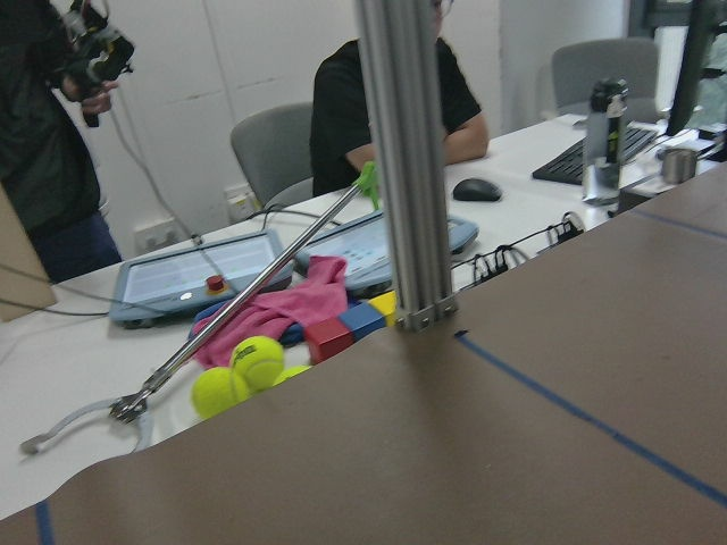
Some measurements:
Tell me the distance from the camera to the spot at (x=414, y=84). Report lengths in centimetres. Return JSON.
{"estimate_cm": 45.5}
What's the range from the camera to the spot at (x=44, y=394) in centimetres? Return JSON.
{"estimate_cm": 72.2}
How far into the scene is the spot at (x=57, y=499), counting from the camera in centimetres? Return JSON.
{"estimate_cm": 42.6}
